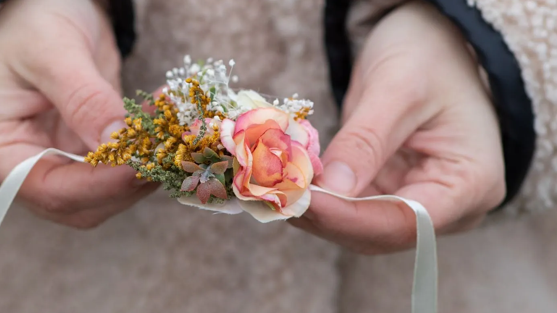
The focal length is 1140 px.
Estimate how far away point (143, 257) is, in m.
0.600
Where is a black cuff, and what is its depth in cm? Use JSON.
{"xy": [470, 30], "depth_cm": 49.6}
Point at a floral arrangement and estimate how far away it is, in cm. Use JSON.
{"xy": [220, 143], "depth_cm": 44.0}
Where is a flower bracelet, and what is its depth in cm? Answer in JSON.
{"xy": [210, 177], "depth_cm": 44.5}
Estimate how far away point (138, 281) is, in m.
0.601
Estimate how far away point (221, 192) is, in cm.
44.9
